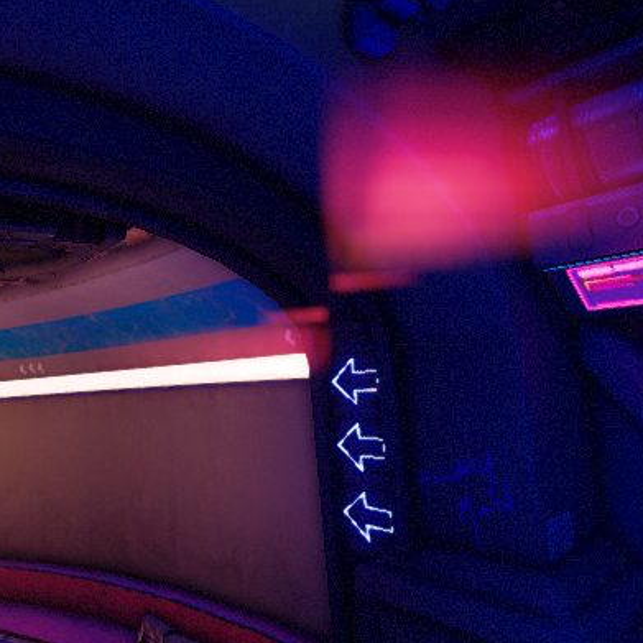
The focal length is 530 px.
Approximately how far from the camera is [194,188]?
794 centimetres

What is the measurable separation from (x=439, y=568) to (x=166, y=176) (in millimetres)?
8182

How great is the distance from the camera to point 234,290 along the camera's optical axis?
13.2 m

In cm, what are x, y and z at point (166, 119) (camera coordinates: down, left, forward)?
(-295, 224, 756)

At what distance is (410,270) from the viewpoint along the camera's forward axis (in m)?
9.50

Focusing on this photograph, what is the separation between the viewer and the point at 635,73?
8486 millimetres

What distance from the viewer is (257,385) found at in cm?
1483

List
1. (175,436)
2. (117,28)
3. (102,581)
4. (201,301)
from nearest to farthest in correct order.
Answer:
(117,28), (201,301), (175,436), (102,581)

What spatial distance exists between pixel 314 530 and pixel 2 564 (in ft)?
49.6

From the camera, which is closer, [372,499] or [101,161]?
[101,161]

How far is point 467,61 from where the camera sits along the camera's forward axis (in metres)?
7.97

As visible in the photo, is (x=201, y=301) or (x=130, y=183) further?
(x=201, y=301)

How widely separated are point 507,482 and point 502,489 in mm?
164

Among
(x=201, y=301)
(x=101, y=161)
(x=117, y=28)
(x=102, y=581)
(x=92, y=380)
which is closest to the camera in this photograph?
(x=117, y=28)

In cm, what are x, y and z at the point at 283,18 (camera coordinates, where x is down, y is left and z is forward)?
(-350, 43, 593)

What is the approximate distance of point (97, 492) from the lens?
1960 cm

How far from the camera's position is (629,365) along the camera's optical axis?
9.47 m

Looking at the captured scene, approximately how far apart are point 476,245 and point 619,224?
2.17 metres

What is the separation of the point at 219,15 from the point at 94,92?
2383 millimetres

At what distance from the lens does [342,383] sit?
11.8 metres

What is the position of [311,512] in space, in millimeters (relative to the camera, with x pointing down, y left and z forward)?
(4766, 236, 13456)

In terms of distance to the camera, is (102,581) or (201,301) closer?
(201,301)

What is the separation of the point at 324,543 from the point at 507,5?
10.8 m
